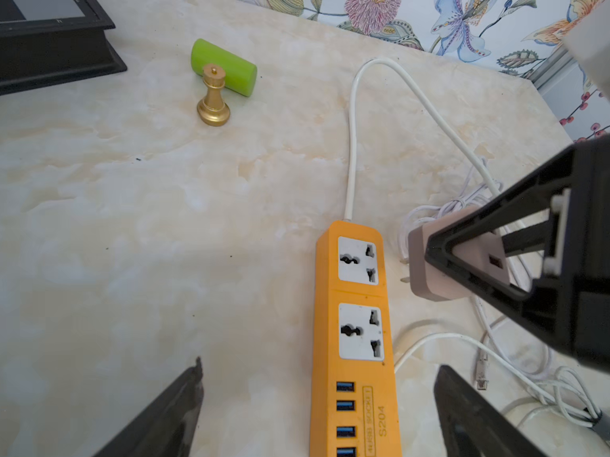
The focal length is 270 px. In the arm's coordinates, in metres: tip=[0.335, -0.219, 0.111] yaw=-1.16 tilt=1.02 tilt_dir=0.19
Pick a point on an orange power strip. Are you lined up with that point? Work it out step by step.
Orange power strip: pixel (354, 442)
Where the gripper would land if lowered vertically: (270, 386)
Offset right in the image ≈ 0.045 m
Offset up in the image ≈ -0.027 m
Image right, in the arm's axes = (cos(yaw), sin(yaw)) = (cos(-1.16), sin(-1.16)) = (0.399, -0.917)
Image up, in the arm's axes = (-sin(yaw), cos(yaw)) = (0.917, 0.399)
Move = offset right * image right + offset up * image up = 0.045 * (0.399, -0.917) + (-0.027) * (0.917, 0.399) = (-0.007, -0.052) m
Goal = tip + move = (0.335, -0.219) + (-0.007, -0.052) = (0.328, -0.271) m
Length of the move = sqrt((-0.007)^2 + (-0.052)^2) = 0.052 m
Lined up (within 0.02 m)? 0.052 >= 0.02, so no
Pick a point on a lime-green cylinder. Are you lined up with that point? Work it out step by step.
Lime-green cylinder: pixel (241, 70)
Where the gripper would land if lowered vertically: (270, 386)
Offset right in the image ≈ -0.057 m
Offset up in the image ≈ 0.250 m
Image right, in the arm's axes = (cos(yaw), sin(yaw)) = (cos(-1.16), sin(-1.16)) = (0.399, -0.917)
Image up, in the arm's axes = (-sin(yaw), cos(yaw)) = (0.917, 0.399)
Move = offset right * image right + offset up * image up = -0.057 * (0.399, -0.917) + 0.250 * (0.917, 0.399) = (0.207, 0.152) m
Goal = tip + move = (0.335, -0.219) + (0.207, 0.152) = (0.542, -0.067) m
Length of the move = sqrt(0.207^2 + 0.152^2) = 0.257 m
Lined up (within 0.02 m)? 0.257 >= 0.02, so no
